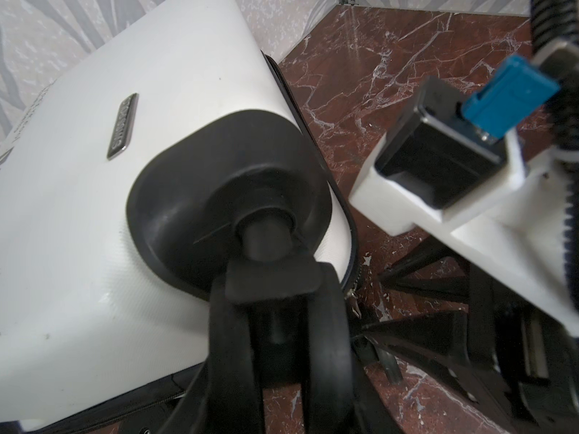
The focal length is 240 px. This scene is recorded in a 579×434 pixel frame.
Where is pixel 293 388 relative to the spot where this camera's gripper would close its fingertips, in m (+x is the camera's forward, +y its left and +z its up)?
(0.155, -0.007, -0.113)

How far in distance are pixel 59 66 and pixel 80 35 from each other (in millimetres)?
52

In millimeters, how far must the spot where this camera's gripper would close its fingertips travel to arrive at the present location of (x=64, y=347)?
93

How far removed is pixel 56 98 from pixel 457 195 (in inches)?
11.79

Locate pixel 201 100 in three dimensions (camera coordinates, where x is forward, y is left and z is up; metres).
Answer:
(0.125, 0.046, 0.057)

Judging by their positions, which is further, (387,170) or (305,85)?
(305,85)

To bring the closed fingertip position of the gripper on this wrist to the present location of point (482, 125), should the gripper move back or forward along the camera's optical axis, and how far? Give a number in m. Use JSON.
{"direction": "back", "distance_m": 0.019}

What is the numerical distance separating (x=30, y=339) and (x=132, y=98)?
12.9 cm

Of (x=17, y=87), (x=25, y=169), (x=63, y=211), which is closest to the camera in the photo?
(x=63, y=211)

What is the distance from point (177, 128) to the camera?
11.8 centimetres

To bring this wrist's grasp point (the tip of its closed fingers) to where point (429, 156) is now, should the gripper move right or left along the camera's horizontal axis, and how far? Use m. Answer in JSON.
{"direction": "right", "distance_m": 0.046}

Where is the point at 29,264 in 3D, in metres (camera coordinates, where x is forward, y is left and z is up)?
(0.113, 0.124, -0.021)

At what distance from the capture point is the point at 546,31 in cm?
6.7

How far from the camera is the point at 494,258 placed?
85mm

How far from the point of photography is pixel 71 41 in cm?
34.6

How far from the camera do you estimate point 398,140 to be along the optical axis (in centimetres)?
7.9

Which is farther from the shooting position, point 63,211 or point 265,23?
point 265,23

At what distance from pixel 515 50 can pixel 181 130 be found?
454mm

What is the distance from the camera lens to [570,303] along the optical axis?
0.08m

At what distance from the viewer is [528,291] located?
0.08 m

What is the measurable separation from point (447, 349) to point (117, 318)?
0.14m

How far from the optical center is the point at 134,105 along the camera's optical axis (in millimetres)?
147

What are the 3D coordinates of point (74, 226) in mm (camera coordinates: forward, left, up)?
(113, 102, -4)

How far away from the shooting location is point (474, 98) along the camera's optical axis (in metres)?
0.07

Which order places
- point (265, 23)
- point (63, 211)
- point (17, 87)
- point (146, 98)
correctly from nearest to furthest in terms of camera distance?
point (63, 211)
point (146, 98)
point (17, 87)
point (265, 23)

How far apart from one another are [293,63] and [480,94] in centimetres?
51.3
